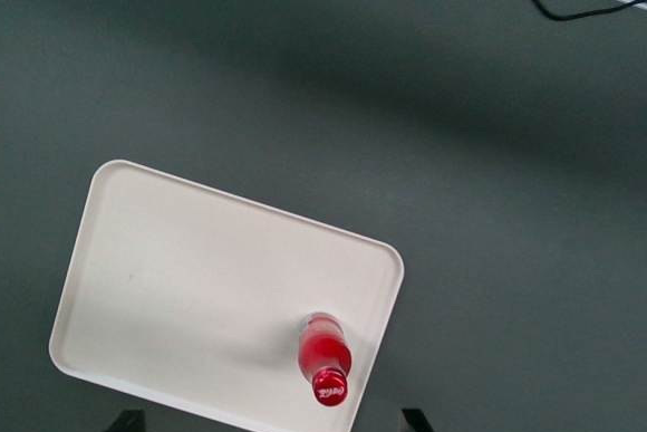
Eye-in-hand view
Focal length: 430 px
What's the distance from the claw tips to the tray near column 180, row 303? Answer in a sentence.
The distance from the fingertips to the tray near column 180, row 303 is 37.8 cm.
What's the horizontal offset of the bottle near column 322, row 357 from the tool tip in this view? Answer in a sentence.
Measured sideways from the fingers, the position of the bottle near column 322, row 357 is 3.3 cm to the right.
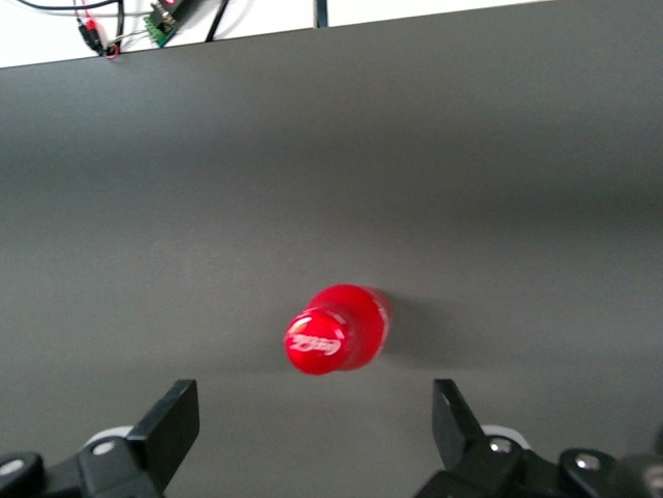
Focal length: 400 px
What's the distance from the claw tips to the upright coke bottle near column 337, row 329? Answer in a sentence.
The distance from the fingertips to the upright coke bottle near column 337, row 329 is 2.7 cm.
